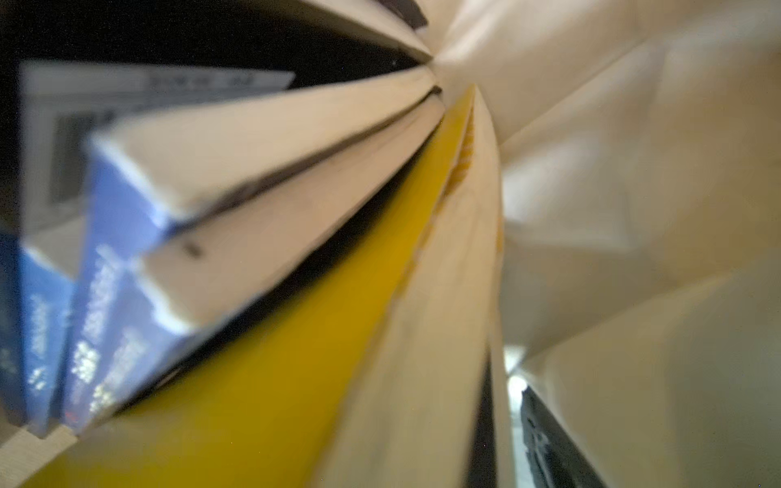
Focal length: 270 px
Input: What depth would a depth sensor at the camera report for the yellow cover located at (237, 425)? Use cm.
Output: 4.3
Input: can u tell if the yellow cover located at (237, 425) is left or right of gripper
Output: left
